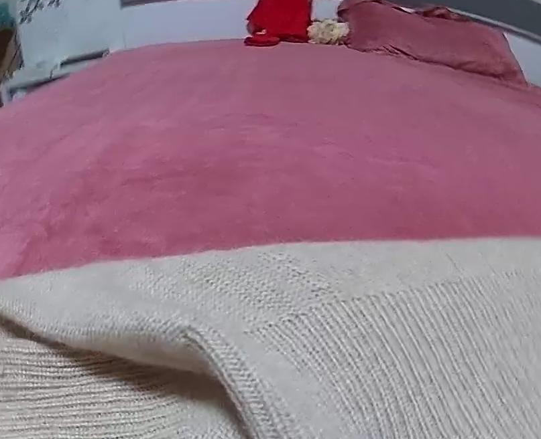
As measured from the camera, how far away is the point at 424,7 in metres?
1.590

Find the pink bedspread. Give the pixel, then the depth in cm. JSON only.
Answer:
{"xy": [253, 155], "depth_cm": 33.9}

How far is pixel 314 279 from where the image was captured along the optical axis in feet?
0.557

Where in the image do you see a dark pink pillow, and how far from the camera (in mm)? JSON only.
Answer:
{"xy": [427, 35], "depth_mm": 1465}

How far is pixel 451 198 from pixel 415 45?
56.04 inches

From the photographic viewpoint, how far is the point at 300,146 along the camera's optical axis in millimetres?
358

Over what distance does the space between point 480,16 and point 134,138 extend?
71.56 inches

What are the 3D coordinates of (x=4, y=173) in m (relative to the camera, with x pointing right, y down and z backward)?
(-0.259, -0.063, -0.348)

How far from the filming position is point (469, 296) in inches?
6.72

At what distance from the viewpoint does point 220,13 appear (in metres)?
1.676

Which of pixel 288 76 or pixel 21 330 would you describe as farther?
pixel 288 76

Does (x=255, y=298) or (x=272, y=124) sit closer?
(x=255, y=298)

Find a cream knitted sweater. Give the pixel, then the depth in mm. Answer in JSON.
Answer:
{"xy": [420, 376], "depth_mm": 132}

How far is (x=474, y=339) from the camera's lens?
14.9 centimetres

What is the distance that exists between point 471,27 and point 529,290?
1730 mm

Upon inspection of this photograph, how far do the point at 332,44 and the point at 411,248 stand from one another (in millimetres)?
1495

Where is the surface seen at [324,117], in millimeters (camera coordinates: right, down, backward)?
(60, -117, -453)

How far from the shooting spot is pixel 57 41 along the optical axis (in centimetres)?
174.8

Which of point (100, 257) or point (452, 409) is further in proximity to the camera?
point (100, 257)

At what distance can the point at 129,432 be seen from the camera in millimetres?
113
